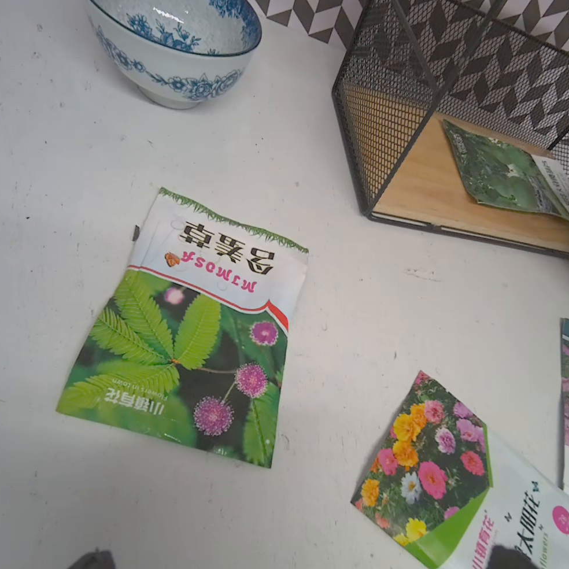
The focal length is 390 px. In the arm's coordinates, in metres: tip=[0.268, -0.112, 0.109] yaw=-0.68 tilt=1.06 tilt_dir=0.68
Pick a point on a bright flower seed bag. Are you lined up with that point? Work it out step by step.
Bright flower seed bag: at (179, 364)
Going straight down, the gripper lands at: (197, 566)
Offset right in the picture ~ -0.018 m
Offset up in the picture ~ 0.088 m
Picture right, in the arm's axes = (cos(yaw), sin(yaw)) = (cos(-0.68), sin(-0.68)) = (0.778, -0.629)
Picture up, in the arm's axes = (-sin(yaw), cos(yaw)) = (0.629, 0.778)
Move = offset right * picture right + offset up * picture up = -0.018 * (0.778, -0.629) + 0.088 * (0.629, 0.778) = (0.041, 0.080) m
New position = tip + move = (0.268, -0.112) + (0.041, 0.080) = (0.309, -0.032) m
Distance to move = sqrt(0.041**2 + 0.080**2) = 0.090 m
Lined up (within 0.02 m)? 0.090 >= 0.02, so no
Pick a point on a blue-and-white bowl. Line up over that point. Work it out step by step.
Blue-and-white bowl: at (176, 23)
Going straight down, the gripper lands at: (197, 566)
Offset right in the picture ~ -0.058 m
Offset up in the picture ~ 0.342 m
Picture right, in the arm's axes = (cos(yaw), sin(yaw)) = (cos(-0.68), sin(-0.68)) = (0.778, -0.629)
Picture up, in the arm's axes = (-sin(yaw), cos(yaw)) = (0.629, 0.778)
Move = offset right * picture right + offset up * picture up = -0.058 * (0.778, -0.629) + 0.342 * (0.629, 0.778) = (0.170, 0.303) m
New position = tip + move = (0.268, -0.112) + (0.170, 0.303) = (0.438, 0.191) m
Distance to move = sqrt(0.170**2 + 0.303**2) = 0.347 m
Lined up before moving (within 0.02 m)? 0.347 >= 0.02, so no
